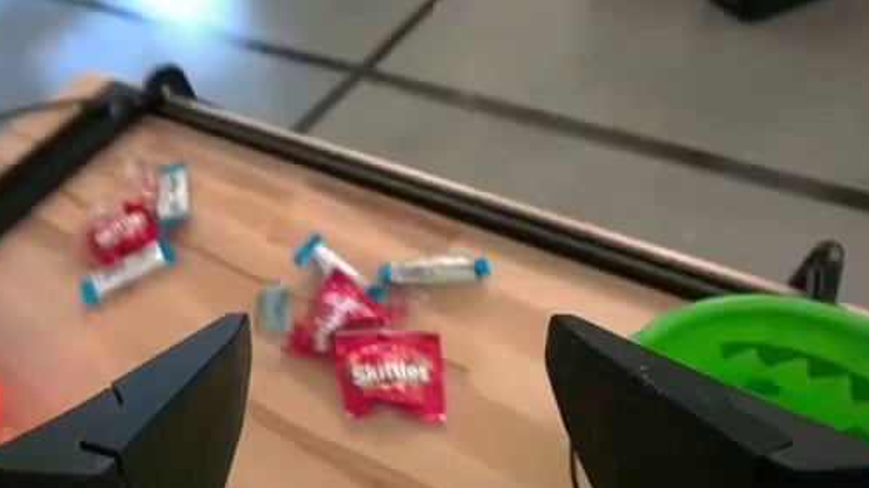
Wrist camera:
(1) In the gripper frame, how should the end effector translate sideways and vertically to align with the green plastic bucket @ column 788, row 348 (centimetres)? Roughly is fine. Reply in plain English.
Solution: Shift 21cm right and 9cm down.
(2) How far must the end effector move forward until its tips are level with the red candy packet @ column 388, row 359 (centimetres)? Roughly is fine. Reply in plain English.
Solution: 27cm in the pointing direction.
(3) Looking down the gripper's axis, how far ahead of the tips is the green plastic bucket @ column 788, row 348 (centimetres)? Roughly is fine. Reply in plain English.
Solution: 15cm more.
